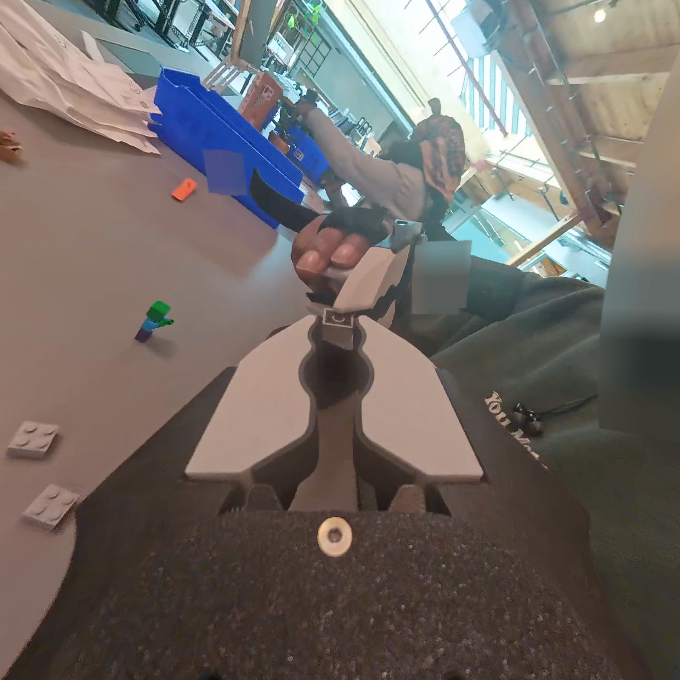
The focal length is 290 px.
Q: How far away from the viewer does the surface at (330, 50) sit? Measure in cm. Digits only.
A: 467.5
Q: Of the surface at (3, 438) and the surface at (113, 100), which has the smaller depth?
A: surface at (3, 438)
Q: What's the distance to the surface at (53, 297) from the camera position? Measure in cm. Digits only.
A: 22.8
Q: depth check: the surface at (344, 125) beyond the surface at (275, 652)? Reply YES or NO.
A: YES
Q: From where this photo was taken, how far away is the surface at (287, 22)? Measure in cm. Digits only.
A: 451.8
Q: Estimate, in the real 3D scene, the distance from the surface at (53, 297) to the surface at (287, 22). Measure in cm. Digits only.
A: 661.6
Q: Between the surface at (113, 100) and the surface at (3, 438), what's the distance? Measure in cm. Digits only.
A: 48.4
